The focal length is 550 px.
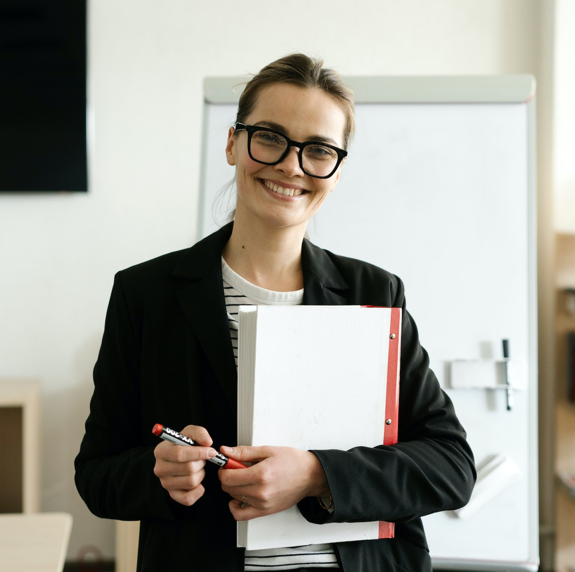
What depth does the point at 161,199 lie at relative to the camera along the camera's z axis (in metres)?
2.22

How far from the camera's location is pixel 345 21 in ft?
7.36

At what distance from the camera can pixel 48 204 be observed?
86.0 inches

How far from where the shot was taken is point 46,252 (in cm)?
219

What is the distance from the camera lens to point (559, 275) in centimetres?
217

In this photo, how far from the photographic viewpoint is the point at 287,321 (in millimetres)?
706

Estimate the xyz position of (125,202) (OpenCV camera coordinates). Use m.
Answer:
(-0.65, -0.33, 2.21)

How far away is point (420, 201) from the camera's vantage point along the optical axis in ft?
5.31

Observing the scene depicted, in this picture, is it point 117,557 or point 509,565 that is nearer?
point 509,565

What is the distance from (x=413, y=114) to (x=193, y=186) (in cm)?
97

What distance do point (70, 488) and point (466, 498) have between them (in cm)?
183

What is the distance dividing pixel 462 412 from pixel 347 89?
102cm

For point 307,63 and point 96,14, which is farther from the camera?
point 96,14

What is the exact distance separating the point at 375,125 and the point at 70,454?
170 cm

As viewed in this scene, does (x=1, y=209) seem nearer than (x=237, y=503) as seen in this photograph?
No

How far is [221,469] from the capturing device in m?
0.68

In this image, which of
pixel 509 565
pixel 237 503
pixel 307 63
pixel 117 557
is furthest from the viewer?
pixel 117 557

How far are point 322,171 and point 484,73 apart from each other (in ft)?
5.74

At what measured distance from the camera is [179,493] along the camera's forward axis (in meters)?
0.69

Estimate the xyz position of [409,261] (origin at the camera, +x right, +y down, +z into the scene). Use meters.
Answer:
(0.35, -0.07, 1.61)

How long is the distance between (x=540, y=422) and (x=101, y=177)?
2037 mm

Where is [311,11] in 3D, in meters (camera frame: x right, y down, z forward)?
(0.10, -1.11, 2.24)

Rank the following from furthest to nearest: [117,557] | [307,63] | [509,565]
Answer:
[117,557], [509,565], [307,63]
